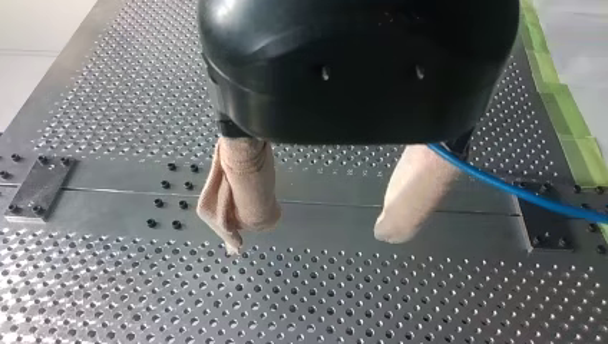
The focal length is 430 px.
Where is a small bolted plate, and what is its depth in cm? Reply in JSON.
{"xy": [30, 205], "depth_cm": 53.3}
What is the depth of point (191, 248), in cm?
50.4
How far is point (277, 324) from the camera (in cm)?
45.0
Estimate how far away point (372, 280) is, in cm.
48.1
